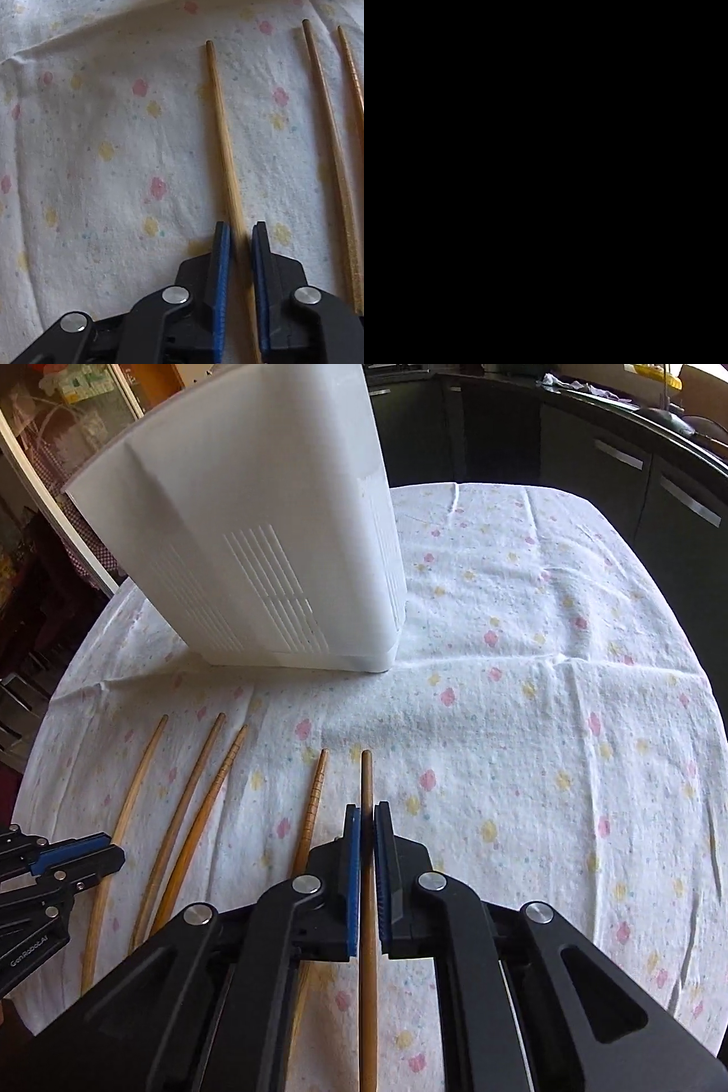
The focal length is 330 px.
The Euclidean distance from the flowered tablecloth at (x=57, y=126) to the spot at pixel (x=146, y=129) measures 4.9 centimeters.
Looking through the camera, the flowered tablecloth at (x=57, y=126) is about 15.7 centimeters away.
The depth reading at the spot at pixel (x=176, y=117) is 14.7 centimeters.
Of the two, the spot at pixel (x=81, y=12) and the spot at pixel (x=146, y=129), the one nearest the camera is the spot at pixel (x=146, y=129).
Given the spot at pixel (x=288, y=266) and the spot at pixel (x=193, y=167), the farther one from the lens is the spot at pixel (x=193, y=167).
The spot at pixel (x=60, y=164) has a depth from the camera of 15.2 centimeters.
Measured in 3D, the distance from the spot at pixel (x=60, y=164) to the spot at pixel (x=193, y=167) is 6.6 centimeters.
